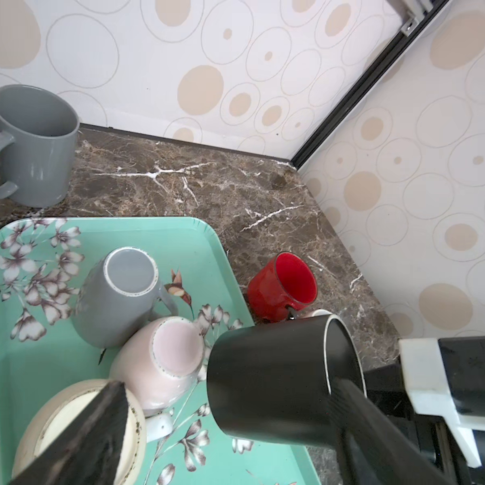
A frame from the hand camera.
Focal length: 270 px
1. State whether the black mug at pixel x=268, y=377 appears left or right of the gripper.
right
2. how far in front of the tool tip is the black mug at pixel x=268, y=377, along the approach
6.2 cm
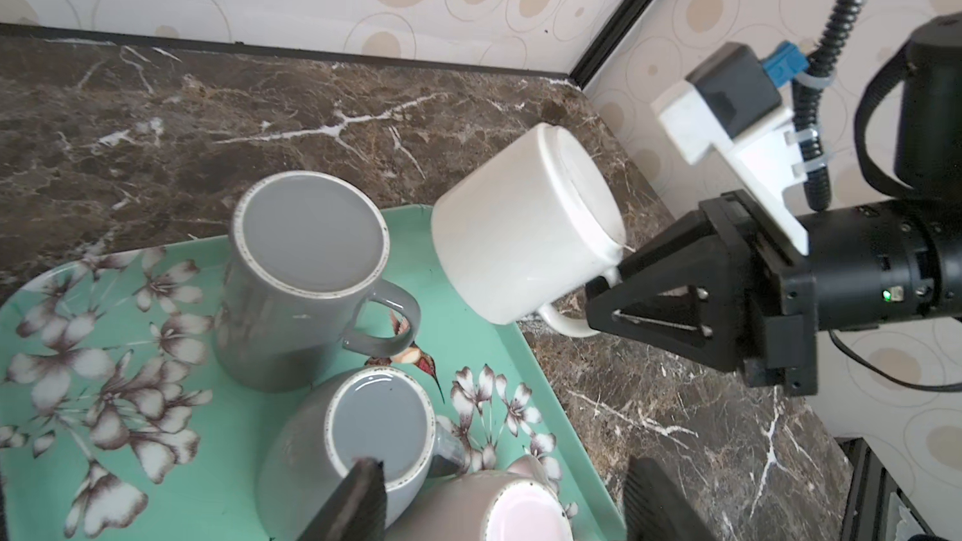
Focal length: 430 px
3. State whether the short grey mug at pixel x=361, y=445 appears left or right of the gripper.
left
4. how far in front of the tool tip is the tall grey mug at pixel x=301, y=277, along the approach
11.2 cm
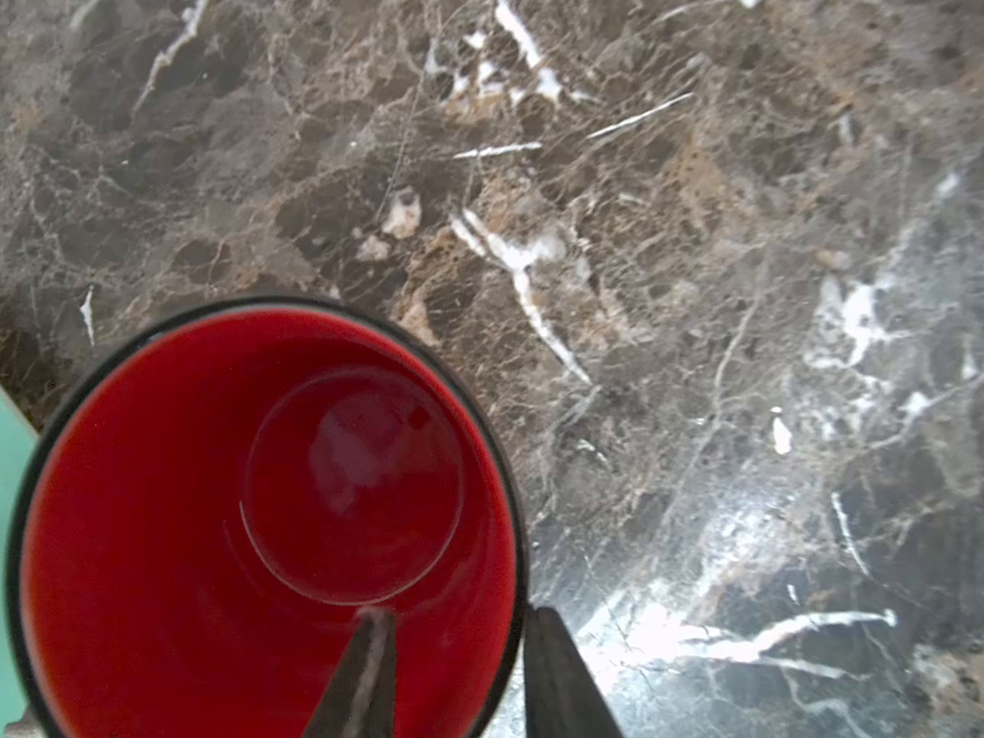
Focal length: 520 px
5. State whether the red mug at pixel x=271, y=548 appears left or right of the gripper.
left
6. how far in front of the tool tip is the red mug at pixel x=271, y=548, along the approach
5.1 cm
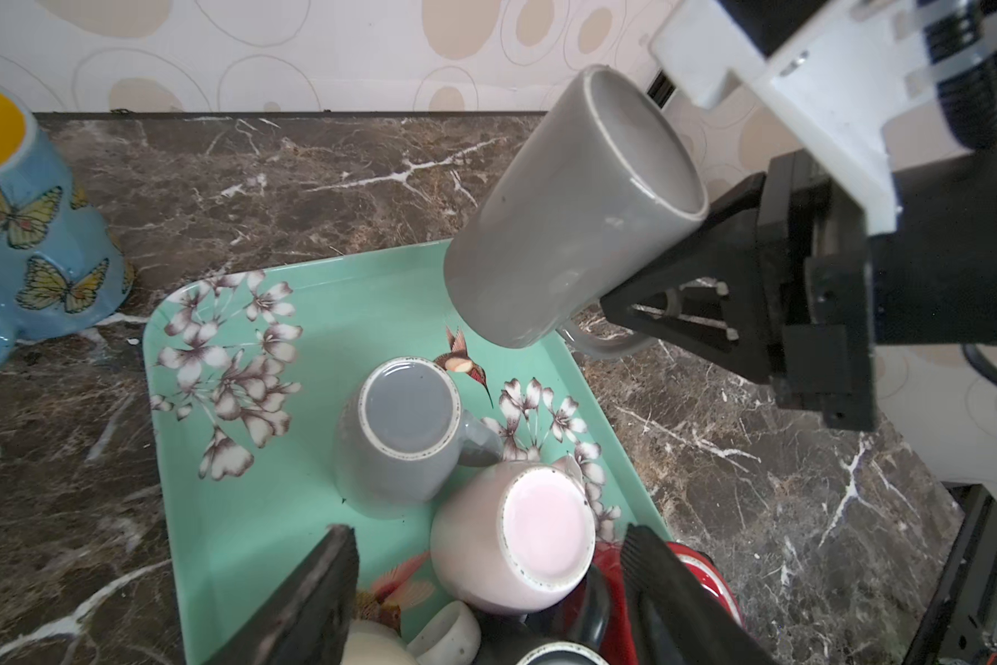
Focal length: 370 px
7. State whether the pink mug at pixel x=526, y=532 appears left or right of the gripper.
right
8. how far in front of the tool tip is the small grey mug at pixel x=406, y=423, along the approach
8.6 cm
